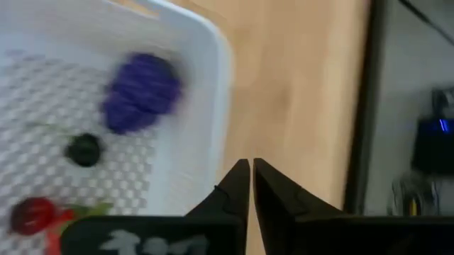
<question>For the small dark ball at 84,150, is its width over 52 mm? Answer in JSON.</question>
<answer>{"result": false}</answer>
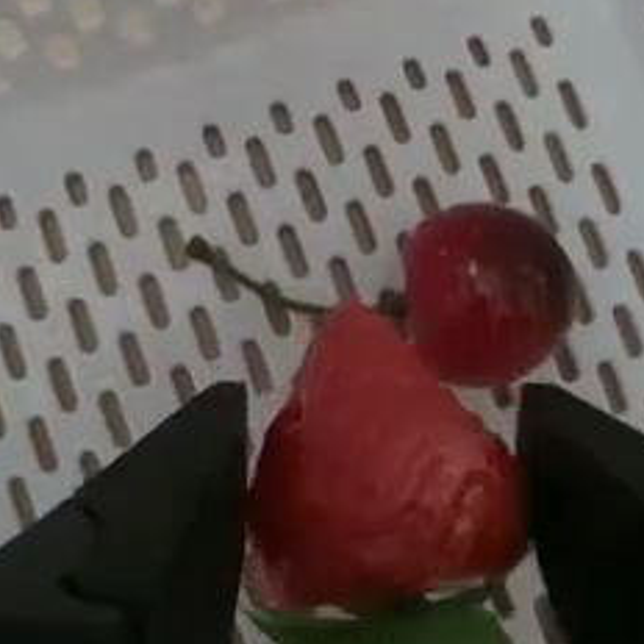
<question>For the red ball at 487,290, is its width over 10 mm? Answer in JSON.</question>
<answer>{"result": true}</answer>
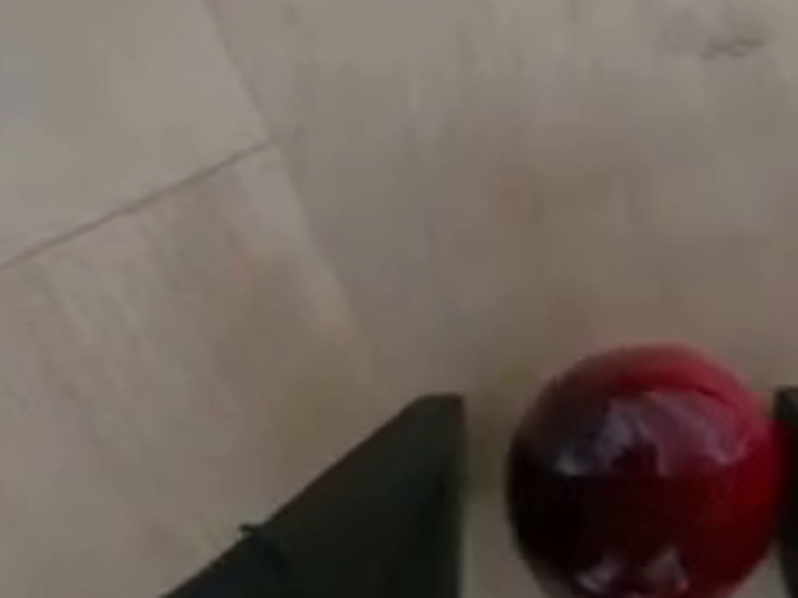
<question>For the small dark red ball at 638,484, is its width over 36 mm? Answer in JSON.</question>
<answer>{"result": false}</answer>
